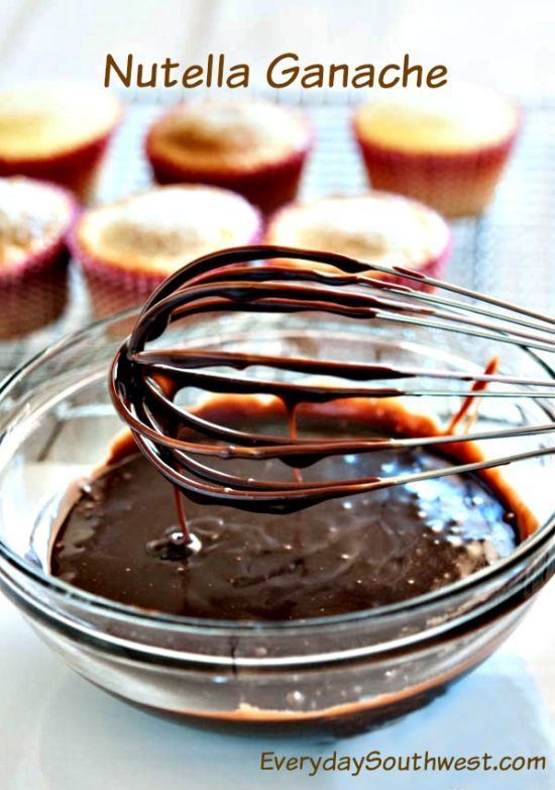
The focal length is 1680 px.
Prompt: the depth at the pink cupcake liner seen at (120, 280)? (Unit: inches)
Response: Close to 24.8in.

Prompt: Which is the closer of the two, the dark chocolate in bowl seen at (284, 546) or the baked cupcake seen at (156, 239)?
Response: It's the dark chocolate in bowl.

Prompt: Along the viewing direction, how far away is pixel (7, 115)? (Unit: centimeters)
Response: It's 72.8cm away.

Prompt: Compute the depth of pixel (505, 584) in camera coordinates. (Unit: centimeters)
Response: It's 39.2cm away.

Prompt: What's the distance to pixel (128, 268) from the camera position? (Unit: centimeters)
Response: It's about 62.5cm away.

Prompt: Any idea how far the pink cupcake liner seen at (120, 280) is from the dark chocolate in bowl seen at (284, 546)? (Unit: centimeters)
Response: Around 22.8cm.

